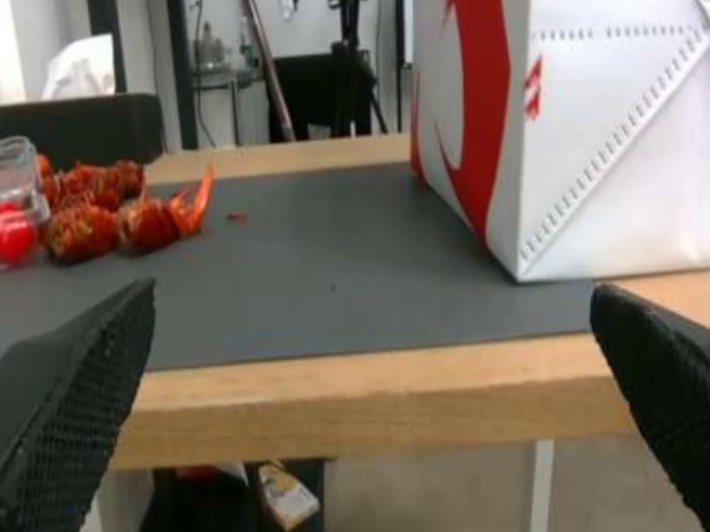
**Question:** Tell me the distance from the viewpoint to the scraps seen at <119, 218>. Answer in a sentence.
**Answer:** I'd say 0.374 m.

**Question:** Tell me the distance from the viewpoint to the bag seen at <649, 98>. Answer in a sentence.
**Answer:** I'd say 0.268 m.

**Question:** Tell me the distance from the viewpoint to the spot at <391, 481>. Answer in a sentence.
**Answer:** I'd say 1.434 m.

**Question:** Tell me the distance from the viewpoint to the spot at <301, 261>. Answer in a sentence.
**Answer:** I'd say 0.342 m.

